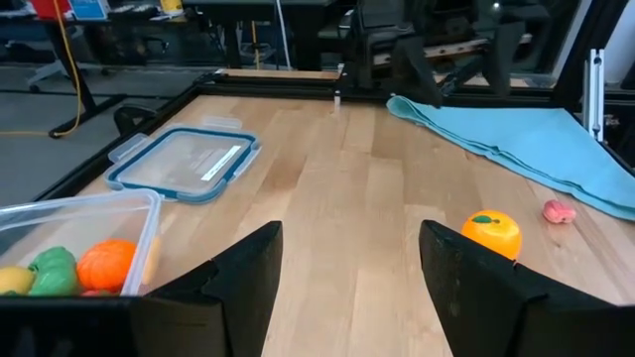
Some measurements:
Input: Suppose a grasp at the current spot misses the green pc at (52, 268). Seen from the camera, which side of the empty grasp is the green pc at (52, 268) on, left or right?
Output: left
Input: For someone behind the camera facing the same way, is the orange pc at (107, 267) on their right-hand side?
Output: no
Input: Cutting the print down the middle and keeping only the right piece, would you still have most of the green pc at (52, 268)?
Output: no
